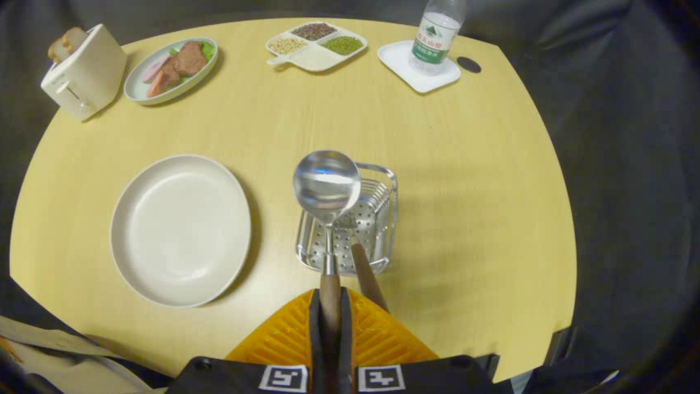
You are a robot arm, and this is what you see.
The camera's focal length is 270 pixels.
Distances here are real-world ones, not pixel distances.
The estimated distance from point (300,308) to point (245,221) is 18.7 centimeters.
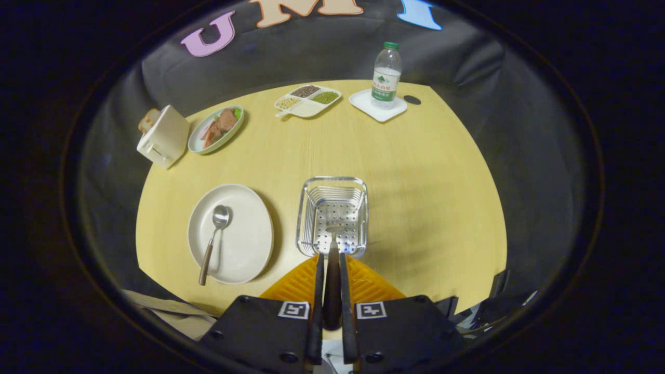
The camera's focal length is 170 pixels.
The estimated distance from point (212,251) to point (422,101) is 71.0 centimeters.
